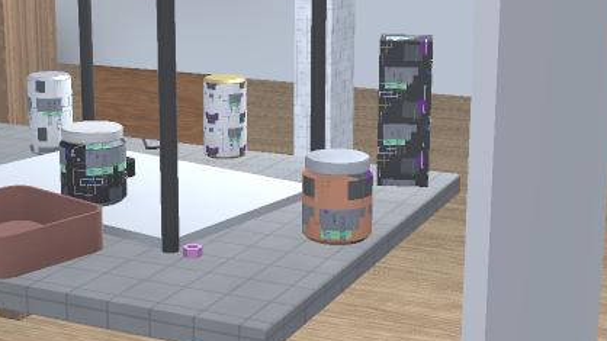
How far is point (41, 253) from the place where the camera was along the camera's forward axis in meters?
1.143

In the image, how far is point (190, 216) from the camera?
1295 millimetres

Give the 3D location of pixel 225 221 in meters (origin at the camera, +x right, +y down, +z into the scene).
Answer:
(-0.093, 0.061, 1.285)

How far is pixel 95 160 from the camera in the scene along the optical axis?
1.312 metres

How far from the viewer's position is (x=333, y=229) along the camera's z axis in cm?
122.1

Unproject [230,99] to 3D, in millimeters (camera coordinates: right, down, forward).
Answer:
(-111, -107, 1609)

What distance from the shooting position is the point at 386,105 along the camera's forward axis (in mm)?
1459

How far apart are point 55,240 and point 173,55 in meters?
0.235

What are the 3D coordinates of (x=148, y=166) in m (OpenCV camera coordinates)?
(-0.222, -0.006, 1.539)

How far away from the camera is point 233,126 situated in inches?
63.82

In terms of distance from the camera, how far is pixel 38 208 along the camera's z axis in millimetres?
1291

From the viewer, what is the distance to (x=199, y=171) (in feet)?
4.949

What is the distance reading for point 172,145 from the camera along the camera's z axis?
46.10 inches
